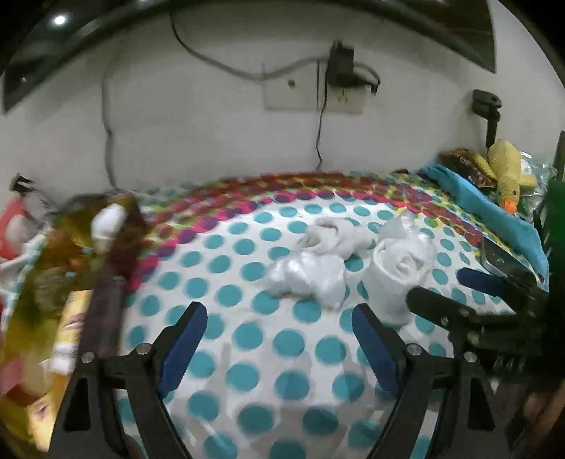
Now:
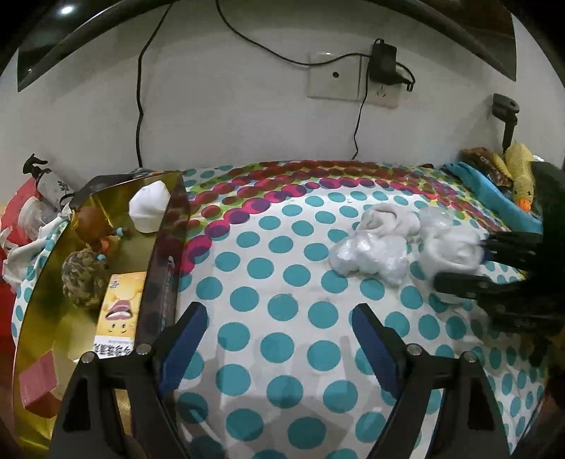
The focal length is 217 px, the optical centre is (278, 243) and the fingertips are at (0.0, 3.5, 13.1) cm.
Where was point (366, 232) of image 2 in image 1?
[302, 250]
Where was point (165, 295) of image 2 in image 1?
[112, 311]
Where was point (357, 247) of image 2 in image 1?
[287, 268]
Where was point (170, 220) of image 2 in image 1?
[127, 240]
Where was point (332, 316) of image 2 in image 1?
[257, 338]
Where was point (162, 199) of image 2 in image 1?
[116, 221]
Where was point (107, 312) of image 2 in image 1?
[64, 324]
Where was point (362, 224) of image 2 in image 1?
[303, 241]
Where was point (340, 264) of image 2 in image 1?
[273, 285]
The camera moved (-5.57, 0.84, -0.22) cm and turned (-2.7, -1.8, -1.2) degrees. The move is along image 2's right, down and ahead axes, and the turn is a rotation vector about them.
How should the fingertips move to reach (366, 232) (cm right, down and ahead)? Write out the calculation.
Same point in image 1: (302, 250)
Lens distortion: too large to triangulate
Depth by eye ≈ 18.6 cm
Right of the camera ≈ 8.0 cm
Down from the camera ≈ -1.0 cm
Offset = (right, down, depth) − fingertips = (8.0, -1.0, 18.6) − (0.0, 3.5, 13.1) = (8.0, -4.5, 5.5) cm
Would the fingertips close on that exact spot? no
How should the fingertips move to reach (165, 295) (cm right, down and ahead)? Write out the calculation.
Same point in image 1: (112, 311)
Lens distortion: too large to triangulate
Depth by eye ≈ 14.4 cm
Right of the camera ≈ -8.5 cm
Down from the camera ≈ 3.9 cm
Offset = (right, down, depth) − fingertips = (-8.5, 3.9, 14.4) − (0.0, 3.5, 13.1) = (-8.5, 0.4, 1.3) cm
Would the fingertips close on that exact spot? no
